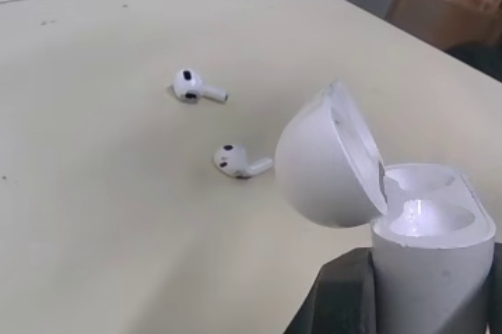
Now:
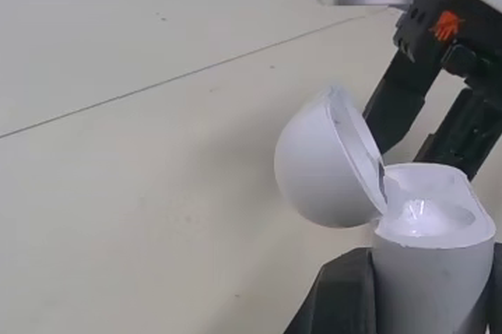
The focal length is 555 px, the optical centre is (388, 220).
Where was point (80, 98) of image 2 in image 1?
out of view
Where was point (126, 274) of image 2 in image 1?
out of view
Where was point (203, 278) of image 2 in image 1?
[20, 248]
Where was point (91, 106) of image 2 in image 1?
out of view
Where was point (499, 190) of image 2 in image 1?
hidden
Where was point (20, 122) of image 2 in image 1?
out of view
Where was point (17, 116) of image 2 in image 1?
out of view
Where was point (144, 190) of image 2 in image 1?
out of view
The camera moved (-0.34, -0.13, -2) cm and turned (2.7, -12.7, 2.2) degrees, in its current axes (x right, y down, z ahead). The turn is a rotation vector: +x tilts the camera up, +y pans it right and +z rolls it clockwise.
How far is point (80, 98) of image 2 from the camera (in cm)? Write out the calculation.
In image 1: out of view, so can't triangulate
Estimated depth ~ 29.7 cm
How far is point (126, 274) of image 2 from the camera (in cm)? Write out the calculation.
In image 1: out of view, so can't triangulate
Estimated depth ~ 20.8 cm
